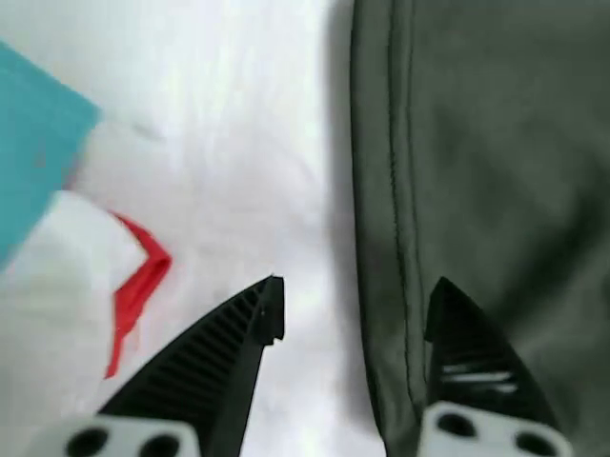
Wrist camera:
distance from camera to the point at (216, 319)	0.110 metres
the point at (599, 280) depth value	0.140 metres
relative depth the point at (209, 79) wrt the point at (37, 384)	0.047 metres
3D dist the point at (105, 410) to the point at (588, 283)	0.143 metres
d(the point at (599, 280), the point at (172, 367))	0.134 metres
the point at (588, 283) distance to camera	0.140 metres
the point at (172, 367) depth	0.093 metres
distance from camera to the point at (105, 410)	0.080 metres
